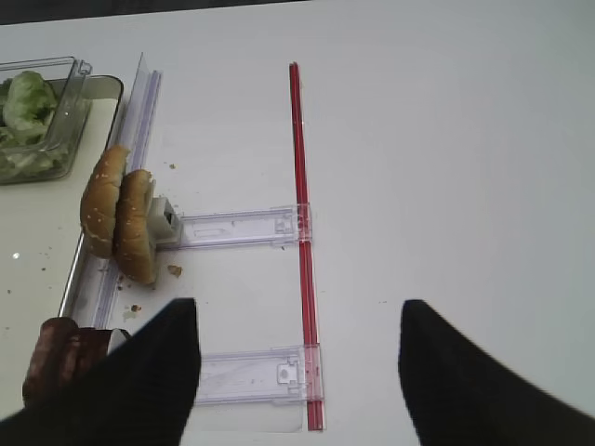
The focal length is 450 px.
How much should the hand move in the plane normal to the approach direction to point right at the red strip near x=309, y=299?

Move 0.9 centimetres right and 12.6 centimetres down.

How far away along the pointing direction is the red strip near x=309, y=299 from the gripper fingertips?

21.0 centimetres more.

